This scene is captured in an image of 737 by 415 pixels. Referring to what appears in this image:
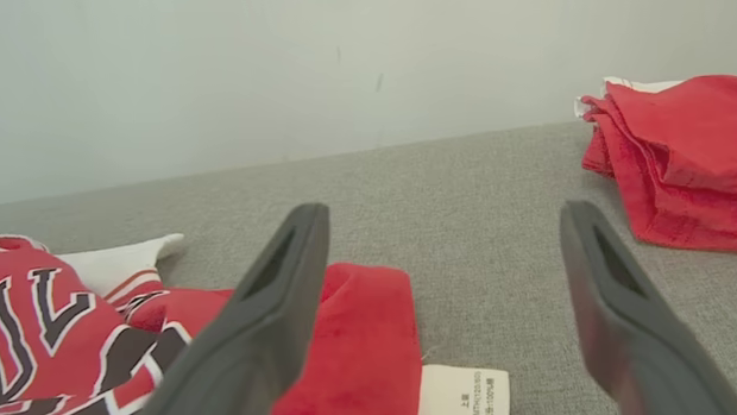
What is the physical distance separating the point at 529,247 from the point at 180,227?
21.7 centimetres

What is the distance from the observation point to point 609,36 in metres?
0.511

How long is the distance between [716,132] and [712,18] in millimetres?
307

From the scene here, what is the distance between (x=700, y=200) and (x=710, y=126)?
0.047 metres

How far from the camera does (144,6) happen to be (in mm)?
563

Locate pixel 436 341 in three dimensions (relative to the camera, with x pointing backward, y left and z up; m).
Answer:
(-0.244, -0.028, -0.055)

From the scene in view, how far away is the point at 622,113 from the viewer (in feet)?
0.911

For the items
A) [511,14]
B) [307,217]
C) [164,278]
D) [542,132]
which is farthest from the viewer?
[511,14]

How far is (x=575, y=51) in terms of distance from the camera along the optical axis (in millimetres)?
523

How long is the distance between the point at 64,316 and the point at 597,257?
0.732 feet

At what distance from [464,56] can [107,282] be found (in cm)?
36.2

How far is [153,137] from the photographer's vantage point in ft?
2.088

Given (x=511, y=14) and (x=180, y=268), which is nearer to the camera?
(x=180, y=268)

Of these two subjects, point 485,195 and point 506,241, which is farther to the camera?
point 485,195

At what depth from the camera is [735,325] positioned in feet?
0.696

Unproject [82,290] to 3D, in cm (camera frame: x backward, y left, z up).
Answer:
(-26.1, 11.5, -3.3)

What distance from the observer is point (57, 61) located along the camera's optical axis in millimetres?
606

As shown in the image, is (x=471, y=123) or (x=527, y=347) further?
(x=471, y=123)

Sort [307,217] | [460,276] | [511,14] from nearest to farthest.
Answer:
[307,217], [460,276], [511,14]

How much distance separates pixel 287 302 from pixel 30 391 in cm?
19.1

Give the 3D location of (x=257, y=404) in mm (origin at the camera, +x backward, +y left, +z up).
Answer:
(-81, 14, -25)

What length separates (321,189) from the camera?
39.0 centimetres

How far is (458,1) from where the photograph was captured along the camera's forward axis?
0.517 meters
